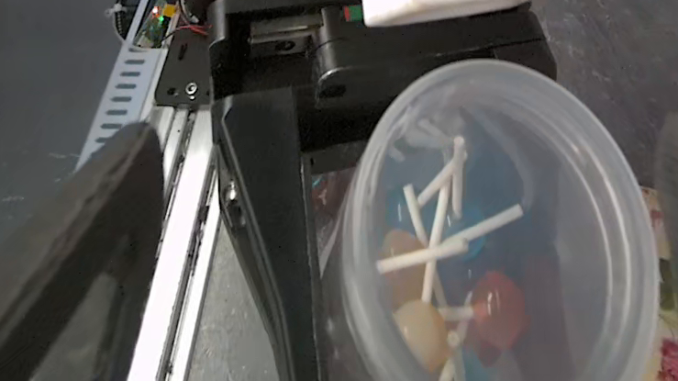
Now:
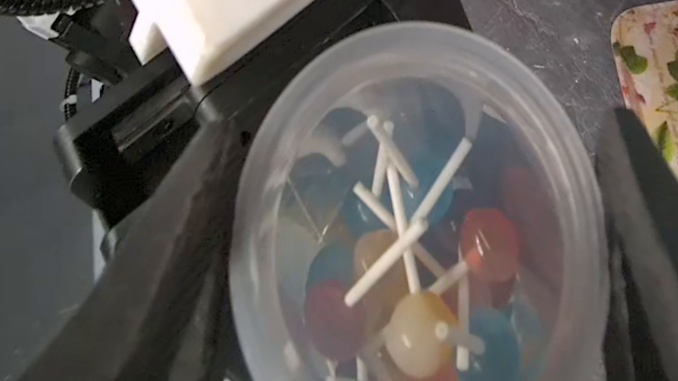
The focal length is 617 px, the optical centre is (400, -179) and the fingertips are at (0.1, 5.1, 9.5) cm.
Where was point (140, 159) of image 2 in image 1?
[254, 58]
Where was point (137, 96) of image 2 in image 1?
[281, 9]
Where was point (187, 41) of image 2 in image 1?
out of view
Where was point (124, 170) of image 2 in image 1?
[243, 59]
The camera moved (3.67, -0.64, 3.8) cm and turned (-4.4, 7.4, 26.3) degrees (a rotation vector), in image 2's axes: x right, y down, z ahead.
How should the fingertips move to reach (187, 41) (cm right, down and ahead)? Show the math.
Same point in image 1: out of view, so can't triangulate
Depth ≈ 9.7 cm
Right of the camera ≈ -3.4 cm
Down from the camera ≈ 3.2 cm
From the fingertips = (right, down, depth) - fingertips = (-3.4, 3.2, 9.7) - (0.1, 5.1, 9.5) = (-3.5, -1.9, 0.2) cm
If I closed now, would that point be between the fingertips? maybe
